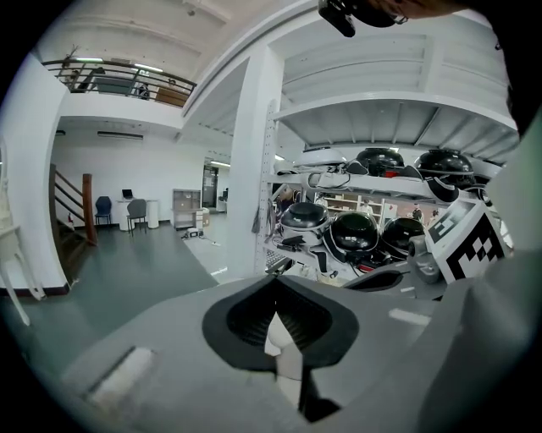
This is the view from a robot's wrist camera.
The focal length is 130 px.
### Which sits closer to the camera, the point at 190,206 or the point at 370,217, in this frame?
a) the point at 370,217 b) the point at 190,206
a)

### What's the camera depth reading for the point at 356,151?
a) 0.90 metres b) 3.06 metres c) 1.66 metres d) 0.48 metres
a)

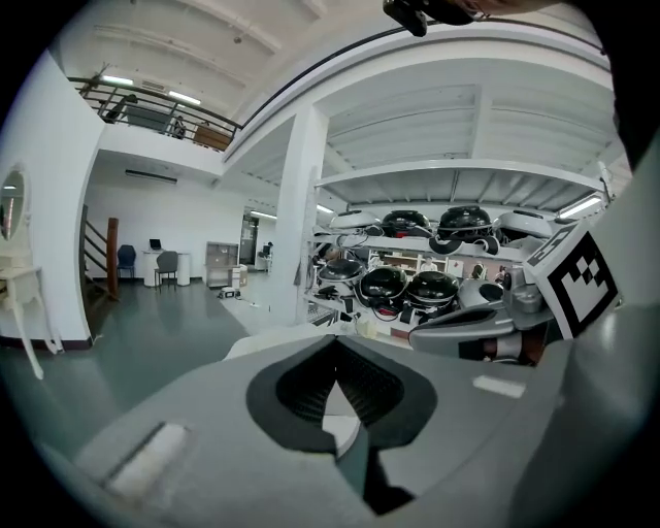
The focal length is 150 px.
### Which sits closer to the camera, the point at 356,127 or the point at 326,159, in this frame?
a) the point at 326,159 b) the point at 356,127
b)

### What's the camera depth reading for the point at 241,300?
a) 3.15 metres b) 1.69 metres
a)

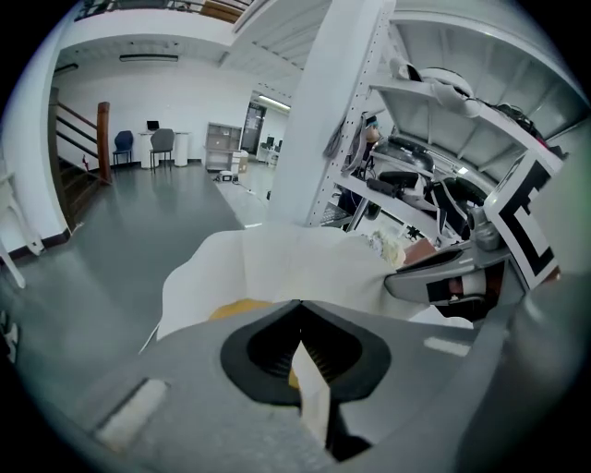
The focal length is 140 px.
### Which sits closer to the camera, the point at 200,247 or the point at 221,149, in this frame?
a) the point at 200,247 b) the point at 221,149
a)

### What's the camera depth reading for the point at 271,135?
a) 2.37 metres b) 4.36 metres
b)

